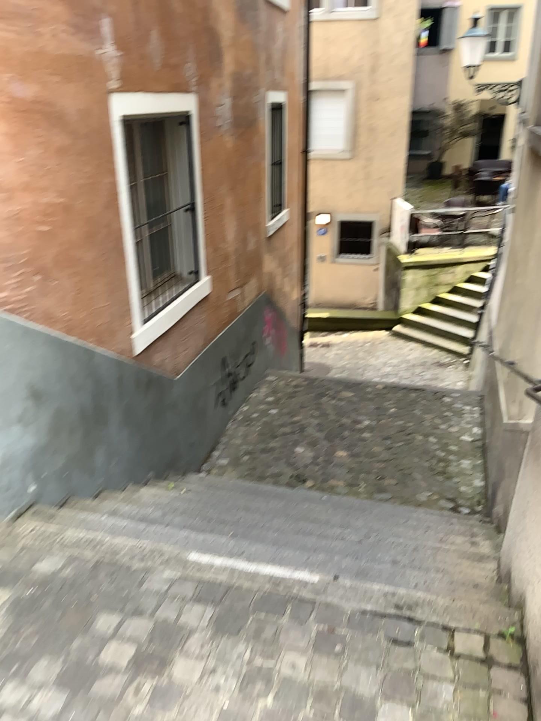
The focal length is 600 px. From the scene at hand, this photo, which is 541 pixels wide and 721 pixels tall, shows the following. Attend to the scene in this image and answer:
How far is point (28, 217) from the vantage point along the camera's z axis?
2.62m

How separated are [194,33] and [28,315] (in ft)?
9.06

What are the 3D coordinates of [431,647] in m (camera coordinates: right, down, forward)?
(0.50, 0.91, 1.85)

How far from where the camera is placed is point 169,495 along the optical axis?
12.2 ft

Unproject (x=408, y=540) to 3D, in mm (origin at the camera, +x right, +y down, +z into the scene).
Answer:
(735, 993, 3174)

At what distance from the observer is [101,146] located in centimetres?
320

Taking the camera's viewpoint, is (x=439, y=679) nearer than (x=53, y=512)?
Yes

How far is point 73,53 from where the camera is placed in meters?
2.86

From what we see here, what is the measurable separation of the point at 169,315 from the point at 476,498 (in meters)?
2.65

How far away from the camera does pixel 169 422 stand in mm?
4520

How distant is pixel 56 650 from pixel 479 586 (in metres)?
1.54

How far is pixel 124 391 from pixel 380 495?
7.18 ft

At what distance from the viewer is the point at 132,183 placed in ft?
11.8

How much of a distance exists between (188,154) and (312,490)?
2730mm

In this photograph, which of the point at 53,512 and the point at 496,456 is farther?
the point at 496,456

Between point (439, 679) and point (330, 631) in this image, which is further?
point (330, 631)

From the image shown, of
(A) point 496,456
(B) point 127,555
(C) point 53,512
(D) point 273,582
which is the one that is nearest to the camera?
(D) point 273,582

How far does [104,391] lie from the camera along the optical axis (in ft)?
11.3

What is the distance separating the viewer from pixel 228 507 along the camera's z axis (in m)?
3.60

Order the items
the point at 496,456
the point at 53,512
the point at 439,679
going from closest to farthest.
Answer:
the point at 439,679 < the point at 53,512 < the point at 496,456

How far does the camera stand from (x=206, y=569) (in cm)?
225

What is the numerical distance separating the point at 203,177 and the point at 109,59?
1.58 metres

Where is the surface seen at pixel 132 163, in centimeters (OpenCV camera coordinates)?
(-82, -113, 359)
